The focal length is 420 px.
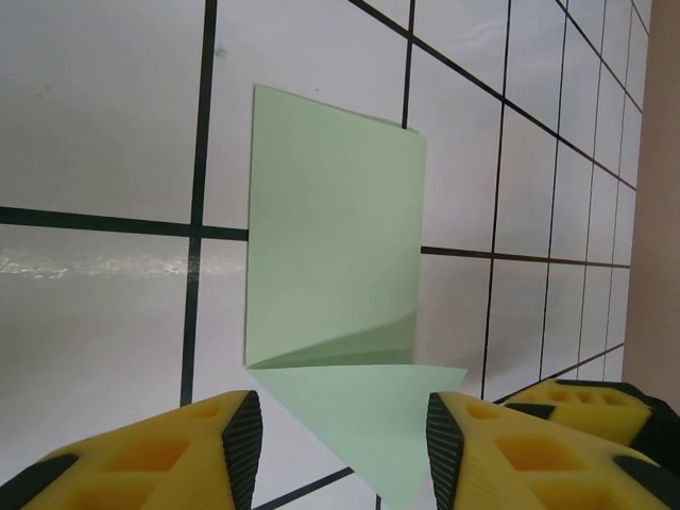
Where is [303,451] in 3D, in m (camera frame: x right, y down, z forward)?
(-0.014, 0.077, 0.166)

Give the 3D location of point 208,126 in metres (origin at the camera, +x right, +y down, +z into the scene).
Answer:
(-0.040, -0.041, 0.131)

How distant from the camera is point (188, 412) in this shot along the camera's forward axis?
0.08 meters

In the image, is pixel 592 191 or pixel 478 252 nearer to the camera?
pixel 478 252

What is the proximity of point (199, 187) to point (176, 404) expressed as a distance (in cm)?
6.7

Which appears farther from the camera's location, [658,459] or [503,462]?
[658,459]

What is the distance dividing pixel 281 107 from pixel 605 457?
0.442ft

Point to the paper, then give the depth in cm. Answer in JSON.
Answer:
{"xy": [335, 234], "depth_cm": 17.1}

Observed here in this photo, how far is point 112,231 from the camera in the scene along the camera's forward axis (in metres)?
0.11

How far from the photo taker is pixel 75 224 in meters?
0.11

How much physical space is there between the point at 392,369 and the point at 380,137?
0.357 feet

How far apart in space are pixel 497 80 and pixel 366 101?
0.418ft

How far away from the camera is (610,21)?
0.42 m

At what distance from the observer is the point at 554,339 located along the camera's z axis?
1.175 feet

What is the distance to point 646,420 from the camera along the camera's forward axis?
0.18 metres

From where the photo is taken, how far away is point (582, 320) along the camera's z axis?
41.3 cm

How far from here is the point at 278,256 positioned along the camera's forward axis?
15.3 cm

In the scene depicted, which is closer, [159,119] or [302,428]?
[159,119]
